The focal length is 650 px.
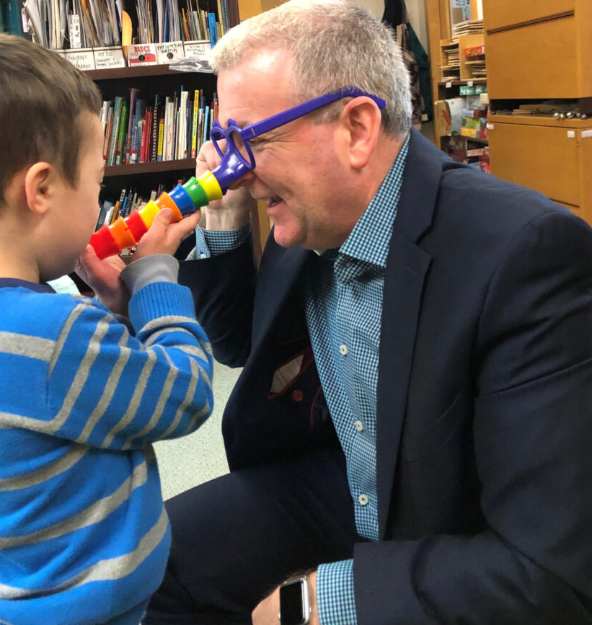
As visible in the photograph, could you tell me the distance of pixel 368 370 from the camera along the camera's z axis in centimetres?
101

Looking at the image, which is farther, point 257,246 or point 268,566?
point 257,246

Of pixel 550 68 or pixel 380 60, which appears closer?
pixel 380 60

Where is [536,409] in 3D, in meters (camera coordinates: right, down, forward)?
(0.29, 0.12, 0.77)

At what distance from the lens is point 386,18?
19.7 feet

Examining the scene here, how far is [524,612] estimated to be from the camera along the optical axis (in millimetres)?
780

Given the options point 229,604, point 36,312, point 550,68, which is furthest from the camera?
point 550,68

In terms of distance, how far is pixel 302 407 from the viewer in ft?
4.27

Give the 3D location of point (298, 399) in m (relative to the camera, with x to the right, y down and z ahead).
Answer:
(0.00, 0.17, 1.29)

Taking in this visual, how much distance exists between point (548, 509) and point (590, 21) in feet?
8.09

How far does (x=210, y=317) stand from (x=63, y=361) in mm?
691

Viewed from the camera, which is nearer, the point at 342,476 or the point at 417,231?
the point at 417,231

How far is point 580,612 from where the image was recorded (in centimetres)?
79

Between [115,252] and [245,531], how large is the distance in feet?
1.90

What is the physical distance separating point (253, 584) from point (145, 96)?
2.50m

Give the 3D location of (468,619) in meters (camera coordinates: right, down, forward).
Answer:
(0.21, 0.38, 0.79)

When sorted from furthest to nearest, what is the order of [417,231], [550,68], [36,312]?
1. [550,68]
2. [417,231]
3. [36,312]

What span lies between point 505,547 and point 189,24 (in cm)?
269

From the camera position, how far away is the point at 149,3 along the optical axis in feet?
9.24

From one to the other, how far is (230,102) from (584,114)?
7.24 feet

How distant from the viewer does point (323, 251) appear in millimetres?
1145

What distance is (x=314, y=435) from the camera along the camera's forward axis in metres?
1.34

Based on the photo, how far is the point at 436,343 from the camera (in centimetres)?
85
